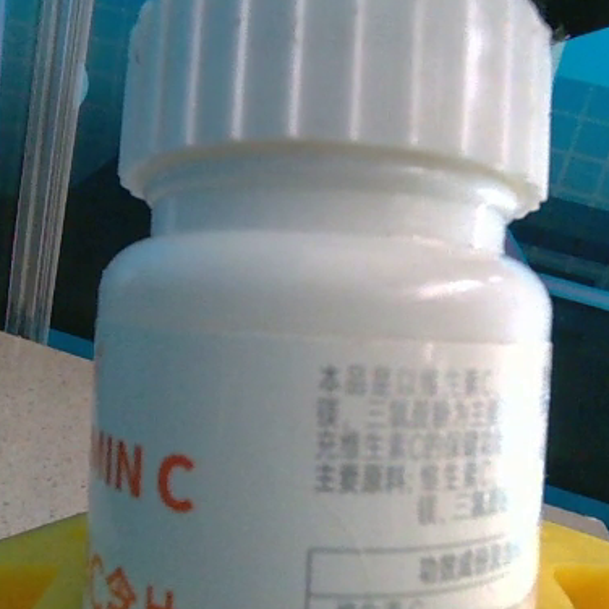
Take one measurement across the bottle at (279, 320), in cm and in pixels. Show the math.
True size ≈ 4.1 cm
Endpoints: (98, 312), (548, 332)
Size in the image = √((548 - 98)² + (332 - 312)²) = 450 px
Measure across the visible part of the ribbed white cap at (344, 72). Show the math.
True size ≈ 4.0 cm
Endpoints: (129, 62), (550, 82)
Size in the image = √((550 - 129)² + (82 - 62)²) = 421 px
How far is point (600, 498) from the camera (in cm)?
68.7
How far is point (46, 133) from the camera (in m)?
0.699
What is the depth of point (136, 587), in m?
0.051
